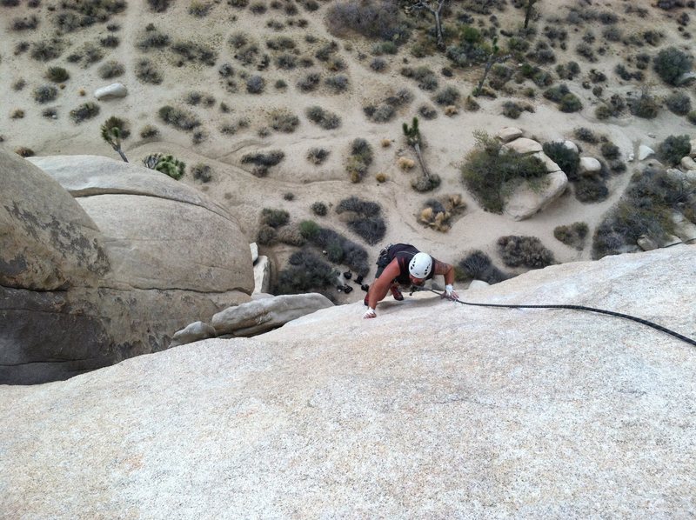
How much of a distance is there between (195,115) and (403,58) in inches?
599

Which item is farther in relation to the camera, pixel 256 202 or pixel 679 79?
pixel 679 79

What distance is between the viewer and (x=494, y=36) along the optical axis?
33438mm

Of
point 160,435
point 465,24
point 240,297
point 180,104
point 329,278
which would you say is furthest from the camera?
point 465,24

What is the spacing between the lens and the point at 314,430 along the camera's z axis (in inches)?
173

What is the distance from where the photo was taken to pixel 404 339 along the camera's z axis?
6348 millimetres

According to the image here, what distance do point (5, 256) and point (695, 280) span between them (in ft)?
35.6

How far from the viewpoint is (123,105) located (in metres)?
27.8

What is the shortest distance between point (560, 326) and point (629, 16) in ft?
138

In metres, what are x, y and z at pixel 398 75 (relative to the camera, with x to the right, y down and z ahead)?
(3.58, -13.00, 29.98)

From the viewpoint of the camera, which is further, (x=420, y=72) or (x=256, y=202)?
(x=420, y=72)

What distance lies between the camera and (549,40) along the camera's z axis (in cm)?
3359

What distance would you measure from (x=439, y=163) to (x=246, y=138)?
12.1 m

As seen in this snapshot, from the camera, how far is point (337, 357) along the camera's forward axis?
6.09 metres

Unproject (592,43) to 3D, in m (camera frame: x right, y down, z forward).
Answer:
(19.22, -17.10, 33.59)

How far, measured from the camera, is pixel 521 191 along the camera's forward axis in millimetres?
24219

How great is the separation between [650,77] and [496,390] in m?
37.5

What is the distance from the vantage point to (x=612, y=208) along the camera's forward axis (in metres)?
24.3

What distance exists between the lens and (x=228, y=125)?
88.2ft

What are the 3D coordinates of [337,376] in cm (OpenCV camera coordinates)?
(-14, 147, 535)

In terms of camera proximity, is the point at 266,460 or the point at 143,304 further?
the point at 143,304

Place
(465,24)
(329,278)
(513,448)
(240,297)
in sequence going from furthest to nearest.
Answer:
1. (465,24)
2. (329,278)
3. (240,297)
4. (513,448)

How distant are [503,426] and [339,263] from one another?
709 inches
